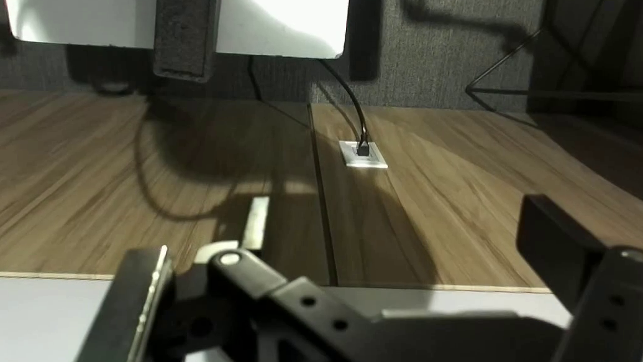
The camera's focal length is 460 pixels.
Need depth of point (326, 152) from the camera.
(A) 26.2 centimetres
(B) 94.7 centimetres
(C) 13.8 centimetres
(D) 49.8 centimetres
B

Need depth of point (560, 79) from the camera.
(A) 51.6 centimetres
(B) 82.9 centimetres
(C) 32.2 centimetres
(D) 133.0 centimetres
D

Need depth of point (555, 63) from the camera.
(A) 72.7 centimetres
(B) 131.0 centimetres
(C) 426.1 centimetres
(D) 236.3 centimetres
B

